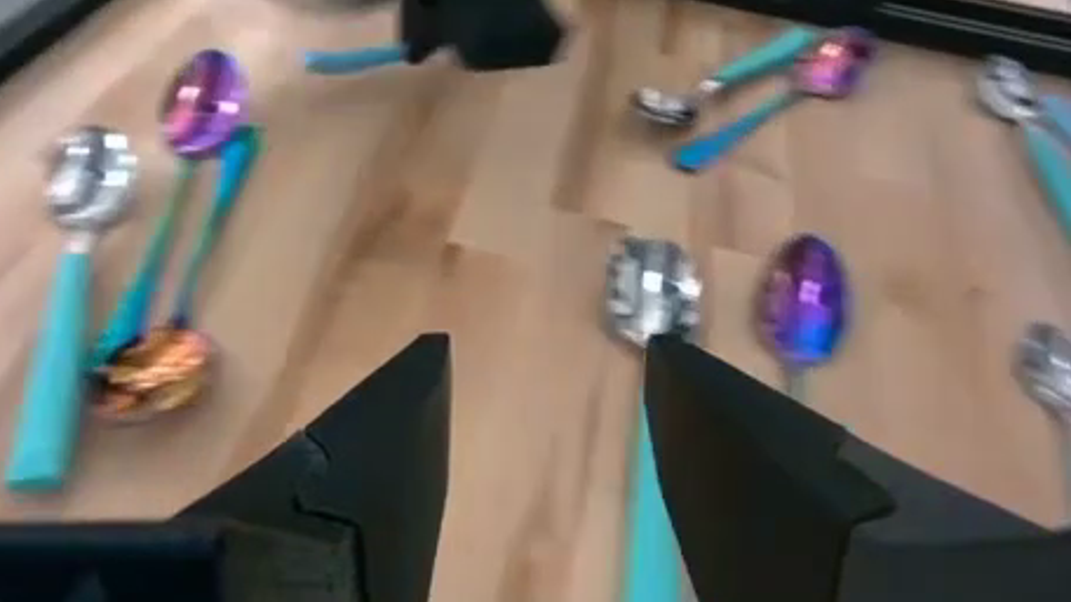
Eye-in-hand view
how far is it the purple-headed spoon at (804, 295) to the teal-handled silver spoon at (64, 283)
Use millimeters. Digits only. 330
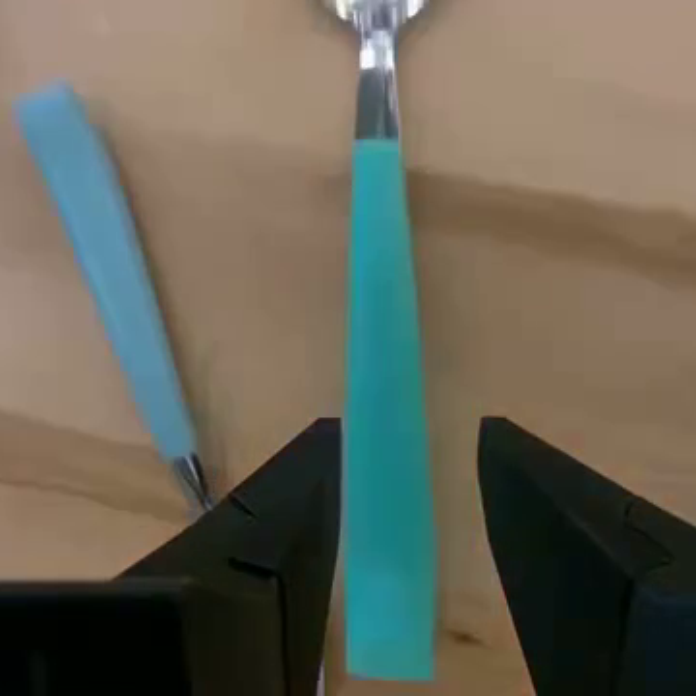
how far is it the pale-blue handle at (116, 308) to the teal-handled spoon at (383, 368)
Use millimeters. Digits only. 64
